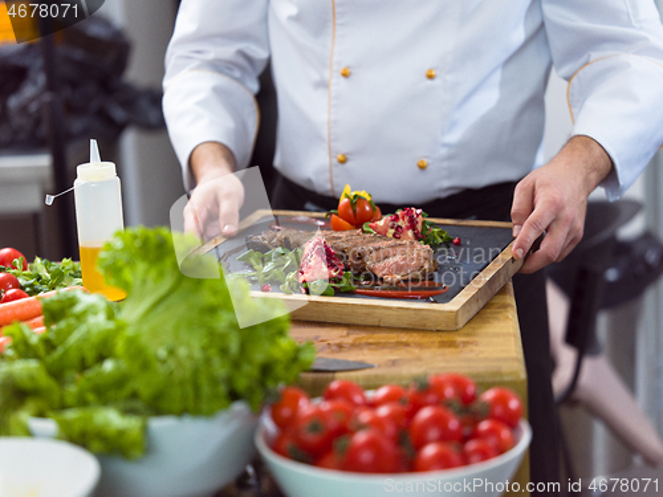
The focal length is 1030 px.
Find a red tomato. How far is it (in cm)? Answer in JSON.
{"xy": [434, 426], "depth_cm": 81.9}
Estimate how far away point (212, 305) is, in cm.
86.9
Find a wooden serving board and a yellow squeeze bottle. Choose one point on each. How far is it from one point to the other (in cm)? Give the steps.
Wooden serving board: at (405, 309), depth: about 112.5 cm
Yellow squeeze bottle: at (97, 218), depth: about 115.4 cm
Offset in the image plane: about 35.6 cm
Depth offset = 115.4 - 112.5 = 2.9 cm
Total distance = sqrt(offset in the image plane^2 + depth offset^2) = sqrt(35.6^2 + 2.9^2) = 35.7 cm
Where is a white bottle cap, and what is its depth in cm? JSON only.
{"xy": [96, 167], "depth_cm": 113.5}
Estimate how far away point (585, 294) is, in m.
1.83
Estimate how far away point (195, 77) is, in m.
1.59
